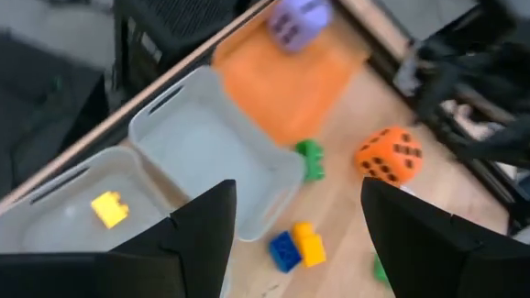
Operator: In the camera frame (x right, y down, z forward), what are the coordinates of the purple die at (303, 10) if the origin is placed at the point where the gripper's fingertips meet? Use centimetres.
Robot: (4.4, -22.6, 37.8)
